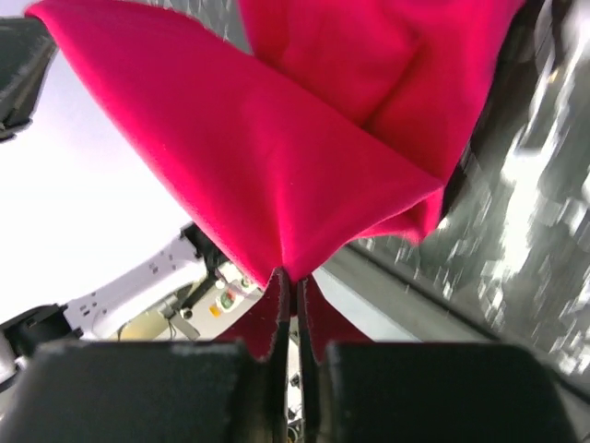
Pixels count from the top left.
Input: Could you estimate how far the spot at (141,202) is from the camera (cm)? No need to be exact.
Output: approx. 82 cm
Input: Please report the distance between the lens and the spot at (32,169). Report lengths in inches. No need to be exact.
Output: approx. 26 in
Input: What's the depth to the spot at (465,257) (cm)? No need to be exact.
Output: approx. 29 cm
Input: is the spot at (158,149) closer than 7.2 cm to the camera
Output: no
